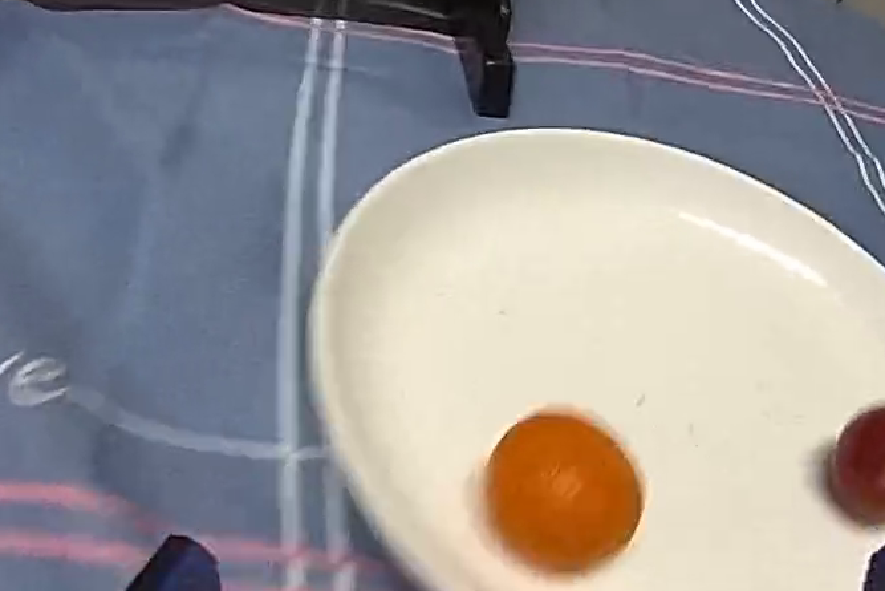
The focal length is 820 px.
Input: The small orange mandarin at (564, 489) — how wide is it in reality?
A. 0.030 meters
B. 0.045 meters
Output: B
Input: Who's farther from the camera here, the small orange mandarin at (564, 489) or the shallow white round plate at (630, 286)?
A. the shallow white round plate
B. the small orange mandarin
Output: A
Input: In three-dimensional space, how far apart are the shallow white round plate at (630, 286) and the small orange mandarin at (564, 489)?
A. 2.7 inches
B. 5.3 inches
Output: B
